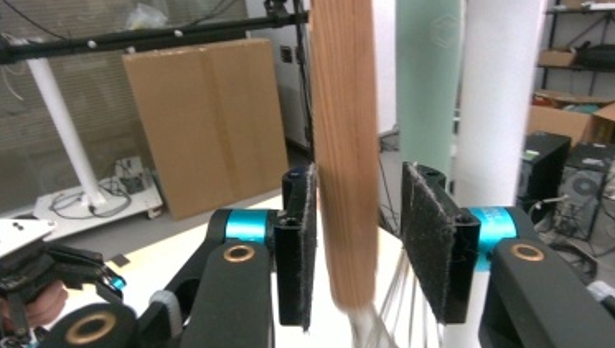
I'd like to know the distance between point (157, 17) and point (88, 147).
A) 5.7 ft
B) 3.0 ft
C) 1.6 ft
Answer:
B)
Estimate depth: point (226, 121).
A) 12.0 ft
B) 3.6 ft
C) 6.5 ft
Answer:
C)
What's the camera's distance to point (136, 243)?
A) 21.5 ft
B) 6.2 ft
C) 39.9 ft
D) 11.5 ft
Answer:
B)
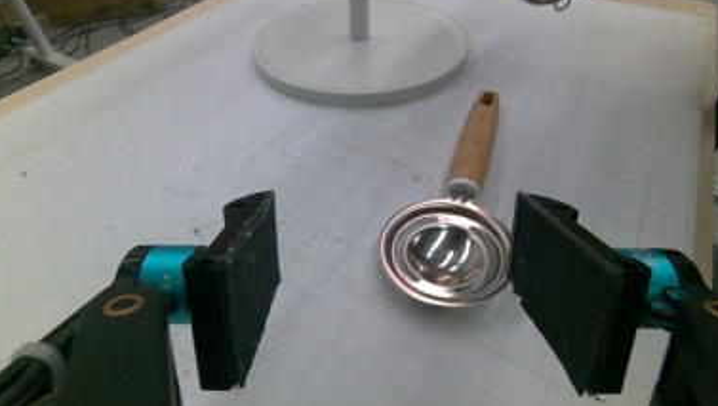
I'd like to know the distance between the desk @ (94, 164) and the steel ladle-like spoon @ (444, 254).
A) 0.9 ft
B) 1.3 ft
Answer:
A)
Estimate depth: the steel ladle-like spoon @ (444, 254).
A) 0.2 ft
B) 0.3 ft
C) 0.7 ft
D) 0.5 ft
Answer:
C)
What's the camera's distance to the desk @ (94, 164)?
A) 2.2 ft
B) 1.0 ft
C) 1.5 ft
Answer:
B)
